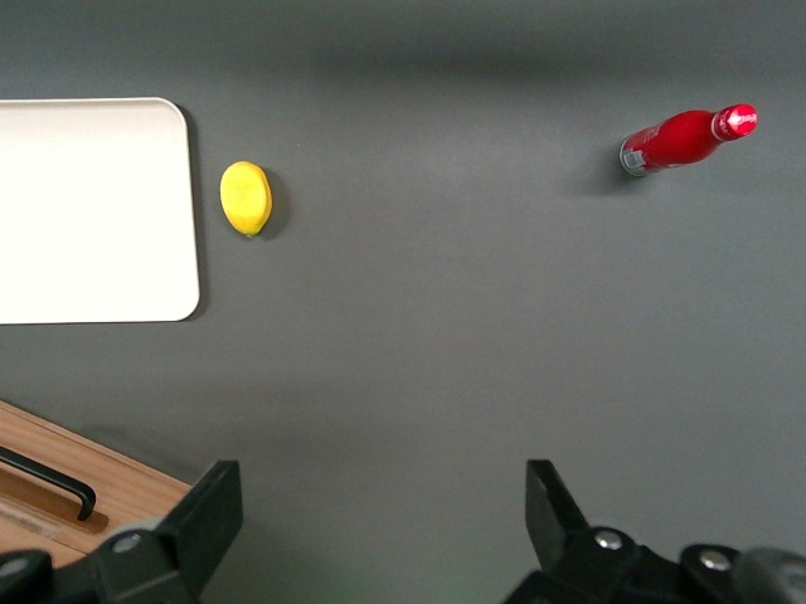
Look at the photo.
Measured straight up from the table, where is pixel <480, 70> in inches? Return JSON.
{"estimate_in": 0.0}
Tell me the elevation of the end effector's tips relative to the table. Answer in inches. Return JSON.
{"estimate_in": 18.4}
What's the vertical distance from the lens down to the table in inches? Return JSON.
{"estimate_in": 24.2}
